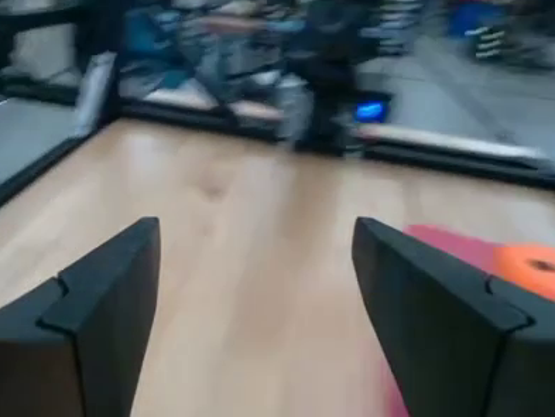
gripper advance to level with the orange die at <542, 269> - 0.213 m.
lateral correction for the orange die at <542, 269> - Right.
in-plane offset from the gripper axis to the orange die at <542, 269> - Right by 0.245 m, down by 0.149 m.
